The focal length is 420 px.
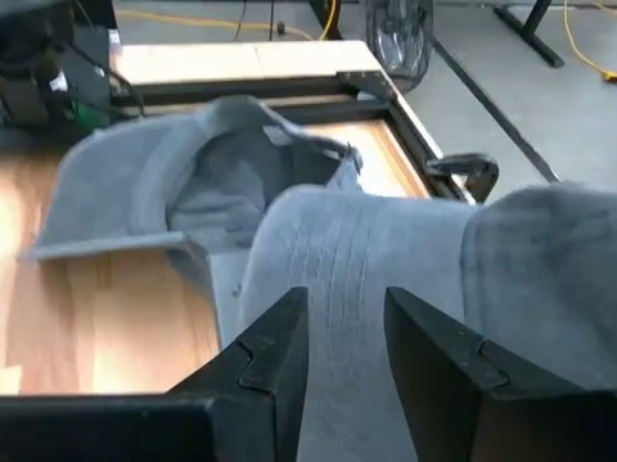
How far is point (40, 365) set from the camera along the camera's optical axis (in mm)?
278

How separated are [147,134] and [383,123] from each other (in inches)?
10.50

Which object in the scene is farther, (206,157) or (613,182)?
(613,182)

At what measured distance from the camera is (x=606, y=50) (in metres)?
2.756

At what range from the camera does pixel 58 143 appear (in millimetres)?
385

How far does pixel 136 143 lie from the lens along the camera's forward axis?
371mm

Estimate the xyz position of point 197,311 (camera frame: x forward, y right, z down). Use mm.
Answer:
(317, -85, 61)

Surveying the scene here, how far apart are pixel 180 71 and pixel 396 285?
1.512 ft

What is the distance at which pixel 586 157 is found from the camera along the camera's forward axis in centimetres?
198.8

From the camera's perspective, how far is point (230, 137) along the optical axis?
39.7cm

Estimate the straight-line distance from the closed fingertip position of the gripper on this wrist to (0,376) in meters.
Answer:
0.278

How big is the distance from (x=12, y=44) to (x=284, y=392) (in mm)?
385

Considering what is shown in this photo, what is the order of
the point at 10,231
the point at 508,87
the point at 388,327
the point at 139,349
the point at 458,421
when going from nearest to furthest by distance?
the point at 458,421 → the point at 388,327 → the point at 139,349 → the point at 10,231 → the point at 508,87

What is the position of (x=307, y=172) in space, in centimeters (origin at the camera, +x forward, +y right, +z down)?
(37.5, 0.0, -5.3)

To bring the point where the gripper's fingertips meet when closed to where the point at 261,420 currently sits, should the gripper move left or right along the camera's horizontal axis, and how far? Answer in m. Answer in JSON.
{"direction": "left", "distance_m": 0.017}

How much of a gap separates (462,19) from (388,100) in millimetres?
2772

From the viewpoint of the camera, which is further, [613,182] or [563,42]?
[563,42]

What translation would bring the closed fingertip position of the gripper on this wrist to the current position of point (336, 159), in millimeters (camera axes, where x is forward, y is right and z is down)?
(204, 9, -72)

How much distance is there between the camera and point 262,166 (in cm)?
40.1

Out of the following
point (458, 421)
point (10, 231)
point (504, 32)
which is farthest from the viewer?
point (504, 32)

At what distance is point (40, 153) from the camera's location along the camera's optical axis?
15.65 inches

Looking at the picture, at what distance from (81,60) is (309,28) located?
2249mm

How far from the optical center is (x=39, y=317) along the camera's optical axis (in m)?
0.298

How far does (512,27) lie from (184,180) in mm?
3146

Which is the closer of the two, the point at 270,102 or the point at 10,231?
the point at 10,231

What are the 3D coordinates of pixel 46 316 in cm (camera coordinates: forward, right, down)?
(29.9, -18.9, 6.2)

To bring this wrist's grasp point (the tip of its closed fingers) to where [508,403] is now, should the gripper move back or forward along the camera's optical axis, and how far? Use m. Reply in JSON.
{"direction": "back", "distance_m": 0.057}
